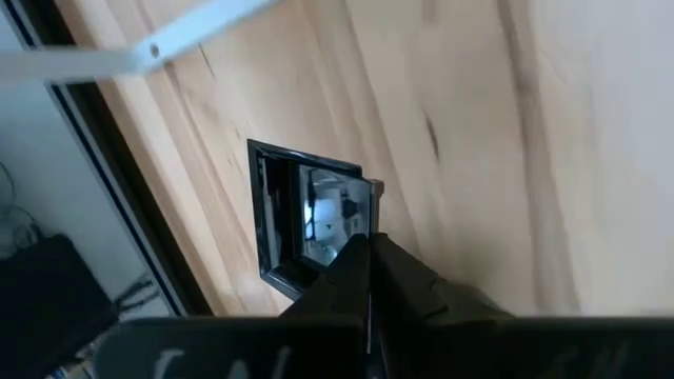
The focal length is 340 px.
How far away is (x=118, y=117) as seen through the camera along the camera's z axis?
0.750 feet

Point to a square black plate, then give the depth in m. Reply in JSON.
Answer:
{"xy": [305, 226], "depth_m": 0.130}

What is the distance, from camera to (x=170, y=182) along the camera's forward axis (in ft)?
0.772

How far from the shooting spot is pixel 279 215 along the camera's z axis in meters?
0.130

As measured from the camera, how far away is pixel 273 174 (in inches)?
4.99

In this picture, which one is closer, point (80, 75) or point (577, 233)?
point (577, 233)

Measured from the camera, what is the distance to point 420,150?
164 millimetres

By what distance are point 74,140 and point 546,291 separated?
0.316 metres

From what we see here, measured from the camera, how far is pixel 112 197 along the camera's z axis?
23.5cm

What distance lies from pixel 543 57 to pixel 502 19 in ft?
0.071

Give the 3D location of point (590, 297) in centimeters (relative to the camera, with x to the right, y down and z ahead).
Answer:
(11.9, 4.9, 16.0)

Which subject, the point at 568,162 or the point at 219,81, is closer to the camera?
the point at 568,162

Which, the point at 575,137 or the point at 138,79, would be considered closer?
the point at 575,137

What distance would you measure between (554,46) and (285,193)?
0.116 m

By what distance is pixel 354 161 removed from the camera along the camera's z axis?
0.586 ft

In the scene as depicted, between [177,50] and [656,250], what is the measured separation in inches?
9.99

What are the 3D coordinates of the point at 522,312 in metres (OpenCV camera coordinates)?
(0.095, 0.062, 0.175)

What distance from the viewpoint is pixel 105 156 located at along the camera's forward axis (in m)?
0.225
